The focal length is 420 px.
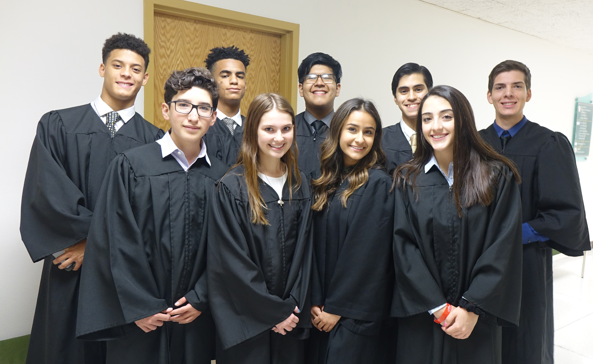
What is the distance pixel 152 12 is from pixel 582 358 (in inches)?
169

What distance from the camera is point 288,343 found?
1.95 metres

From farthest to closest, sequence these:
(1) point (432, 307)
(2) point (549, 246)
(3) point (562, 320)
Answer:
(3) point (562, 320)
(2) point (549, 246)
(1) point (432, 307)

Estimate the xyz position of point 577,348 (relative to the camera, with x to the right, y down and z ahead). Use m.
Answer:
(2.34, 1.38, 3.51)

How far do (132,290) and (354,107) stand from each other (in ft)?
4.35

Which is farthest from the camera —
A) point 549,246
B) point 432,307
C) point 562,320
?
point 562,320

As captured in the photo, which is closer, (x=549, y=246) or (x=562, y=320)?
(x=549, y=246)

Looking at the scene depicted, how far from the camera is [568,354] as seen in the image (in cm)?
341

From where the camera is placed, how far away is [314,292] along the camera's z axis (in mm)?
2030

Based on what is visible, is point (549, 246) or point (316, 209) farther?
point (549, 246)

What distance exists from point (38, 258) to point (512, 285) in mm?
2229

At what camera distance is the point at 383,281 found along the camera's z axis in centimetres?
201

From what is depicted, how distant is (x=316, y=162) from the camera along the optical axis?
2600 mm

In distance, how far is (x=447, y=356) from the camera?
6.20ft

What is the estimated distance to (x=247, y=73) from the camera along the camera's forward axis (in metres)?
3.84

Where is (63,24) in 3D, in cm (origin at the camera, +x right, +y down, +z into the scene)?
(-158, -107, 285)

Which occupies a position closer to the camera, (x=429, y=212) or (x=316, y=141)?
(x=429, y=212)

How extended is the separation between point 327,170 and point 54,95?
2018 millimetres

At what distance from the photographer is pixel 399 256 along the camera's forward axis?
1924mm

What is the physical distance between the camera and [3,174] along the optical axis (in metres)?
2.80

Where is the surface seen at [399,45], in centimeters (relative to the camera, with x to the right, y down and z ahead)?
(115, -153, 471)

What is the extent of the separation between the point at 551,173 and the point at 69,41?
3177 mm

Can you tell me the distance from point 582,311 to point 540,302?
8.31ft
